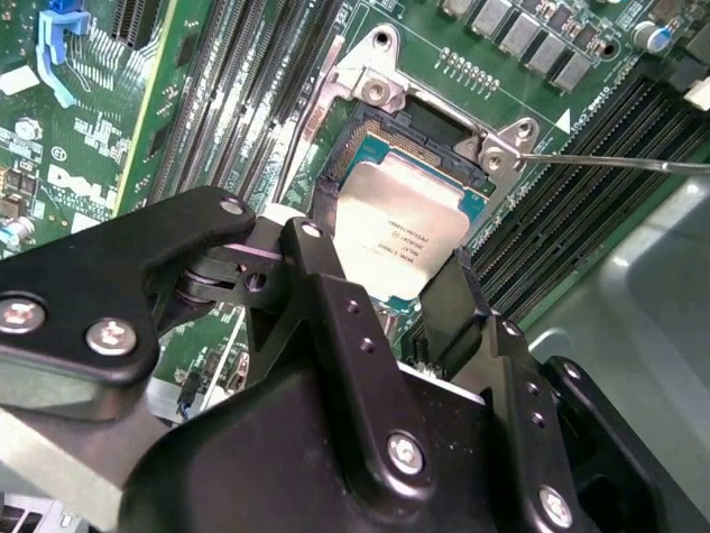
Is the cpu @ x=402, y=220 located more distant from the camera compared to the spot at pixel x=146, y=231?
yes

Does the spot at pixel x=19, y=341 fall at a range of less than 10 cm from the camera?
yes

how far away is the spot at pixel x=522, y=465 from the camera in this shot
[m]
0.073 m

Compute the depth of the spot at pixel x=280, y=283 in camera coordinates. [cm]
10.9 cm

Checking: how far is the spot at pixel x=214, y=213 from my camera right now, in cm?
10.0 cm

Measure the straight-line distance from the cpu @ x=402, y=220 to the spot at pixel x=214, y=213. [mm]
63 mm

